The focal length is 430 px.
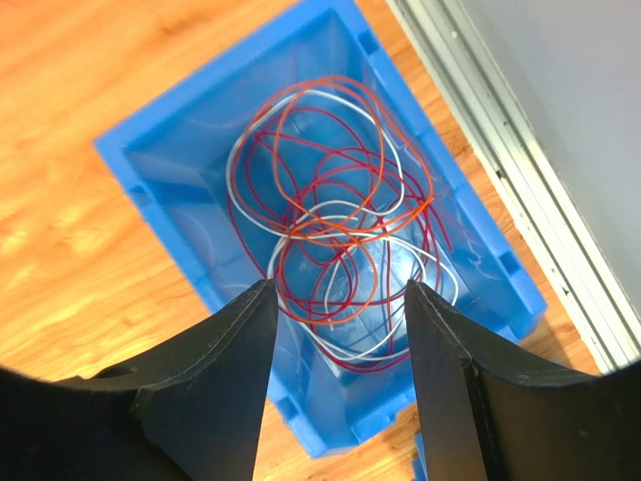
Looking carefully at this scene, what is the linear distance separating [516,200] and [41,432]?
0.37 meters

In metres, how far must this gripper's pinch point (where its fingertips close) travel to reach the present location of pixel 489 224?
0.11

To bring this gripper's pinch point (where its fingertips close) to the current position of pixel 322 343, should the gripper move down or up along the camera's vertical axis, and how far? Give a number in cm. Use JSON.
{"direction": "down", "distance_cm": 6.2}

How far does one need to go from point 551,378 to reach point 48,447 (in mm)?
62

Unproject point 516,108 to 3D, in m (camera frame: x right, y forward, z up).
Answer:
(0.167, 0.356, 0.112)

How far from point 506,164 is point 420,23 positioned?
0.14 metres

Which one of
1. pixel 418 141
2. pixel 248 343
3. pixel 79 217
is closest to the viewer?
pixel 248 343

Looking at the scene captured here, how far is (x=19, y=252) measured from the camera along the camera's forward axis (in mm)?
344

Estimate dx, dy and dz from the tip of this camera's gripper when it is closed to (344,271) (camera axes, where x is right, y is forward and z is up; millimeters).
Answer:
(12, 182, -7)

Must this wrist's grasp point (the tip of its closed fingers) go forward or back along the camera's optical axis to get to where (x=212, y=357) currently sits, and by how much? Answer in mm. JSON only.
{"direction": "back", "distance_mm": 67}

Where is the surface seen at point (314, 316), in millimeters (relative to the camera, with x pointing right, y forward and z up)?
(-4, 333, -59)

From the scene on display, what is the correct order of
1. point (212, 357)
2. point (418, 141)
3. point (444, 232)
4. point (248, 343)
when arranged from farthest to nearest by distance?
1. point (444, 232)
2. point (418, 141)
3. point (248, 343)
4. point (212, 357)

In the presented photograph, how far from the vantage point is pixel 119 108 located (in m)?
0.34

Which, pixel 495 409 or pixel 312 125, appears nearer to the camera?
pixel 495 409

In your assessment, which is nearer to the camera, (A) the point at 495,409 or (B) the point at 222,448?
(A) the point at 495,409

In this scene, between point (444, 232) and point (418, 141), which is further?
point (444, 232)

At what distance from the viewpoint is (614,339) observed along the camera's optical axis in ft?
1.19

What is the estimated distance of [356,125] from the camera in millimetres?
314

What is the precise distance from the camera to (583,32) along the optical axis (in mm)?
252

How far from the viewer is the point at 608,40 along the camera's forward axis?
0.777ft

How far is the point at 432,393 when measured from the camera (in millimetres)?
100

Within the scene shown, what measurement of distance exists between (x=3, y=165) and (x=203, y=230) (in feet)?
0.64

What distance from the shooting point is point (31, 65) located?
33.5cm

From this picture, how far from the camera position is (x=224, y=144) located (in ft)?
1.02

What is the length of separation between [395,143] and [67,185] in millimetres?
253

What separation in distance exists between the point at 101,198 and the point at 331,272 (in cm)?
18.7

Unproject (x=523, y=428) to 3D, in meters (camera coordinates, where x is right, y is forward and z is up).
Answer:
(0.025, 0.052, -0.023)
